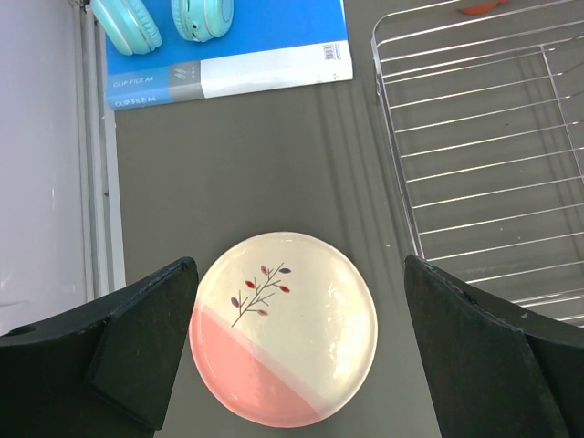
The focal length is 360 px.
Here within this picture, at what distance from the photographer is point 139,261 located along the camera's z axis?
0.432 meters

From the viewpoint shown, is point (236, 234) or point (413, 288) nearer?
point (413, 288)

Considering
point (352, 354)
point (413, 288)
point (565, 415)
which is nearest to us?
point (565, 415)

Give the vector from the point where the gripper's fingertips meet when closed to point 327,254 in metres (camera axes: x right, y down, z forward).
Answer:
(0.034, 0.020, 0.256)

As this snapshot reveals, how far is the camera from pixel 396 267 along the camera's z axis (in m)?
0.406

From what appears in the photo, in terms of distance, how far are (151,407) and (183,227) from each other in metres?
0.345

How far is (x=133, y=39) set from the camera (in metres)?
0.419

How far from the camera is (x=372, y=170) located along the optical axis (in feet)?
1.397

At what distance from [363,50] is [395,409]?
16.78 inches

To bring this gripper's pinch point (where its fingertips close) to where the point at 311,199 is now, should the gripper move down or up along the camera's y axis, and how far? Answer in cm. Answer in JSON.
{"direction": "up", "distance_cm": 4.3}

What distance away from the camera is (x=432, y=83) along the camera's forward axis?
17.22 inches

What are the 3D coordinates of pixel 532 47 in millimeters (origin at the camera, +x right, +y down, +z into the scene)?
(290, -211, 433)

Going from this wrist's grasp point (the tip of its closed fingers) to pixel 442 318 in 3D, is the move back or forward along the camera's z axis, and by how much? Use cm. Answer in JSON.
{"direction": "back", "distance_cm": 4.1}

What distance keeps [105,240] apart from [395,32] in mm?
462

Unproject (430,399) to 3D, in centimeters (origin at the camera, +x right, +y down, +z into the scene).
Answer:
(14.4, 19.4, 38.1)

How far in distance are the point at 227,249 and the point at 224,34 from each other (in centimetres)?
27.0

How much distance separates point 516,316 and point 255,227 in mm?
358

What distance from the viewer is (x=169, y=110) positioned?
1.510 feet

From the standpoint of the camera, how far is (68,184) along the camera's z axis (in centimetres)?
48.0

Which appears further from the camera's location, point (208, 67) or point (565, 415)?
point (208, 67)

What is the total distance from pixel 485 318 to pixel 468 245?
35.5 centimetres

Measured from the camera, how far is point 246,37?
0.454 meters

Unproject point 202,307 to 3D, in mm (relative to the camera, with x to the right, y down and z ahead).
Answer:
(-108, 100, 407)

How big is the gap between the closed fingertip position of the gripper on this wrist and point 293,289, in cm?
26.3

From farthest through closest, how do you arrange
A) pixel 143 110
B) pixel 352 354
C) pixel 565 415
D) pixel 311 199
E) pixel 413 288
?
pixel 143 110, pixel 311 199, pixel 352 354, pixel 413 288, pixel 565 415

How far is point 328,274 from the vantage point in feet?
1.322
